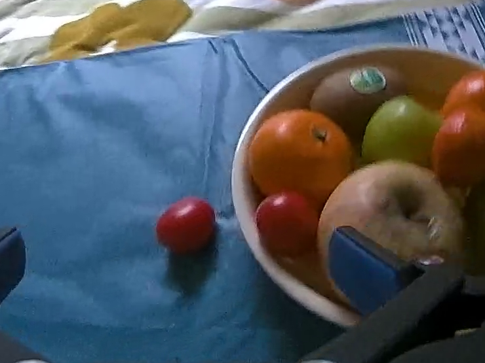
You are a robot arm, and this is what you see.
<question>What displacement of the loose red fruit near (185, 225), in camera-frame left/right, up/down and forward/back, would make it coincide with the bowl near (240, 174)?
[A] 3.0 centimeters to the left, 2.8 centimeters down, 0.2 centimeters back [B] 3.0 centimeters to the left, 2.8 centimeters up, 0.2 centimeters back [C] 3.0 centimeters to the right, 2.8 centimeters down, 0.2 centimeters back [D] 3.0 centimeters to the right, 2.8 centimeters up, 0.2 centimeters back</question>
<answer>[D]</answer>
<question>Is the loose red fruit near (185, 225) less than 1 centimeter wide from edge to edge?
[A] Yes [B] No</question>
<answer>[B]</answer>
